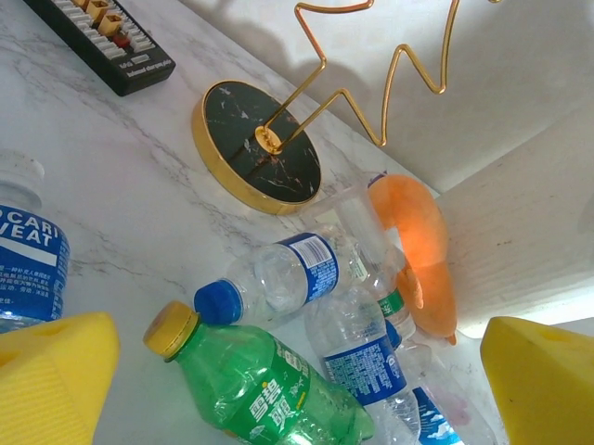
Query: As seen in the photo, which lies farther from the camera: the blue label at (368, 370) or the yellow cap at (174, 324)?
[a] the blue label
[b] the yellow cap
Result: [a] the blue label
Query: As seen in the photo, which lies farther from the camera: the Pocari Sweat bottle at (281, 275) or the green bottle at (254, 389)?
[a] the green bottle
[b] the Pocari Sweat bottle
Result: [b] the Pocari Sweat bottle
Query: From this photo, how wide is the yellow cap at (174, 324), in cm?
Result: 2.1 centimeters
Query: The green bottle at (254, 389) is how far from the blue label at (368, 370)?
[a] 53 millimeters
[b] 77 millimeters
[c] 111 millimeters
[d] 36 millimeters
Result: [c] 111 millimeters
